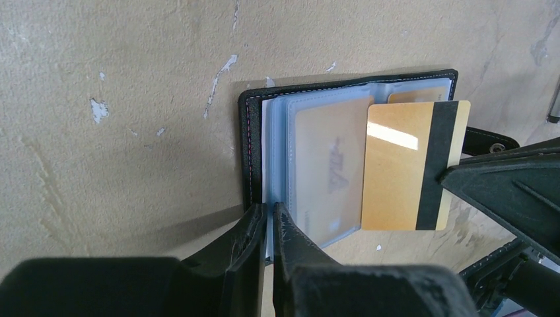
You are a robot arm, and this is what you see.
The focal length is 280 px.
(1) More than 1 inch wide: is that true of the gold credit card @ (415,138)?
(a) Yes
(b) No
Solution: (a) Yes
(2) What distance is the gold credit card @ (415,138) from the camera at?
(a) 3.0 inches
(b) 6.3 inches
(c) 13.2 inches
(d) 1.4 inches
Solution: (b) 6.3 inches
